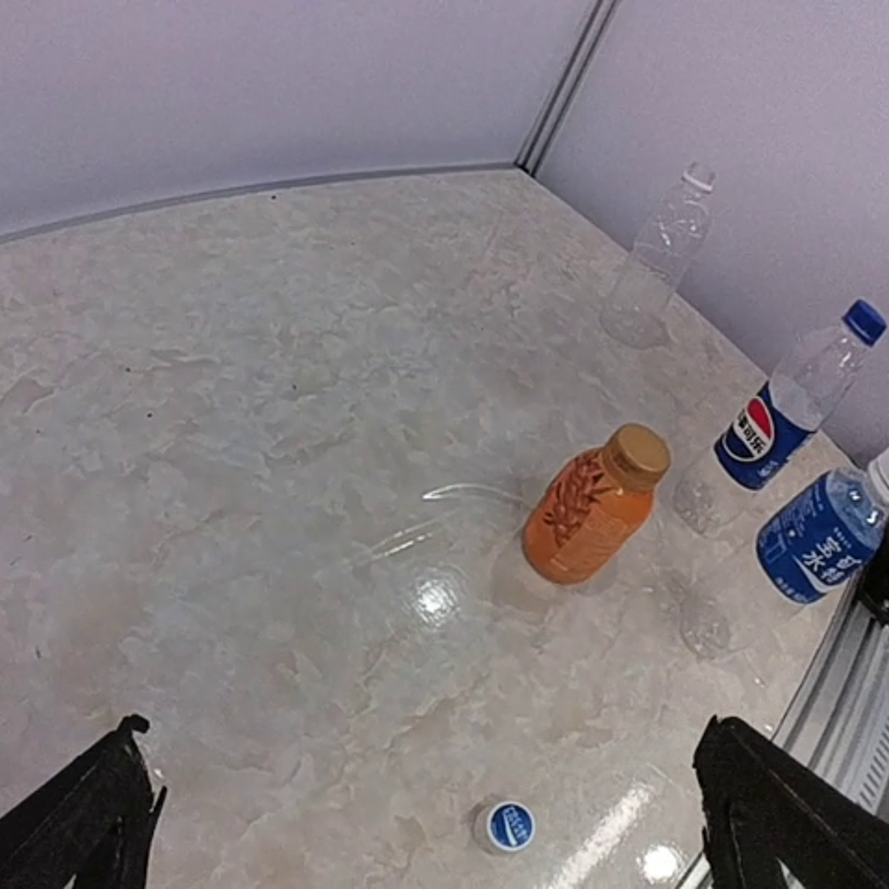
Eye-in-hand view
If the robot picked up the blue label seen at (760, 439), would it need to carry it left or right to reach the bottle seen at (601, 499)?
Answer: left
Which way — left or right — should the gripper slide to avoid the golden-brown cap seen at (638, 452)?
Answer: left
